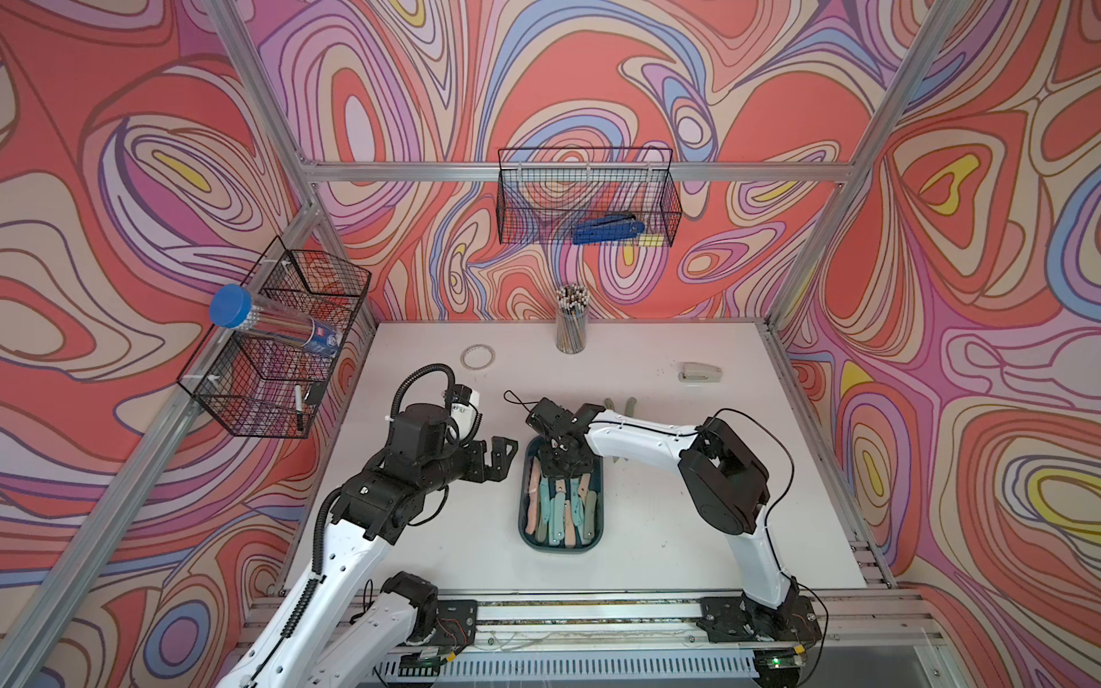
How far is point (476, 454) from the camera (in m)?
0.631
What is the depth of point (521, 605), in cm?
77.7
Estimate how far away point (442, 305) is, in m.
1.220
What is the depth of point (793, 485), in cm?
53.4
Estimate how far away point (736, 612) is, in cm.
75.3
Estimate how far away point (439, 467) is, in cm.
58.3
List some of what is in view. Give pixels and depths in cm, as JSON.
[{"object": "clear pencil cup", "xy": [572, 301], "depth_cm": 102.3}, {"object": "masking tape roll", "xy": [494, 356], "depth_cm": 114.7}]
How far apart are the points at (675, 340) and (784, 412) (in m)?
0.331
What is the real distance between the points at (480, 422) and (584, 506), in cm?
38.0
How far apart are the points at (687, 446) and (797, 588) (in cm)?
34.8
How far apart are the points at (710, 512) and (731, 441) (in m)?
0.097
